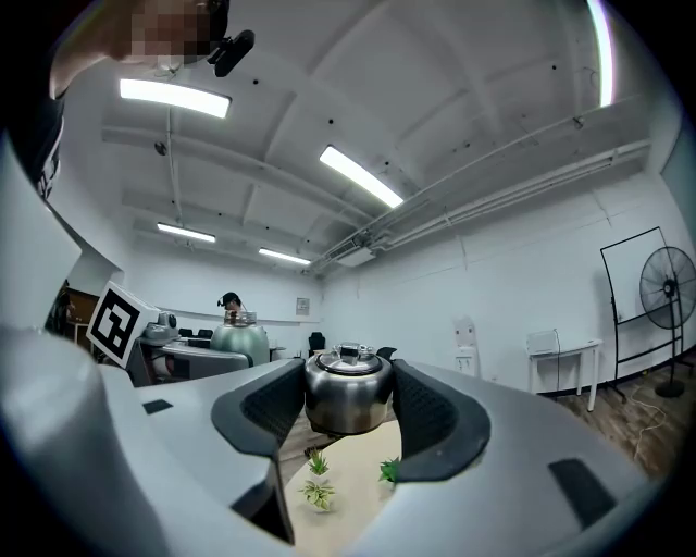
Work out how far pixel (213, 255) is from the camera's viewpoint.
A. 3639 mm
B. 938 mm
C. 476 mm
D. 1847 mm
A.
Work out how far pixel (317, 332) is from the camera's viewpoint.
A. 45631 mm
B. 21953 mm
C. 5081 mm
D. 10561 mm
C.
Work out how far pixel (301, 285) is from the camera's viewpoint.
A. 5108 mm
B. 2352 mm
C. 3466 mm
A.
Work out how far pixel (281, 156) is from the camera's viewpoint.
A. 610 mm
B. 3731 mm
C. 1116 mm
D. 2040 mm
D.
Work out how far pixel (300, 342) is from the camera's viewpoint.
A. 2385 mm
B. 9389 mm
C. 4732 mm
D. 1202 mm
C.
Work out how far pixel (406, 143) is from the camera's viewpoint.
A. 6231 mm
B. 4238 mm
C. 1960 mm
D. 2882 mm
C.
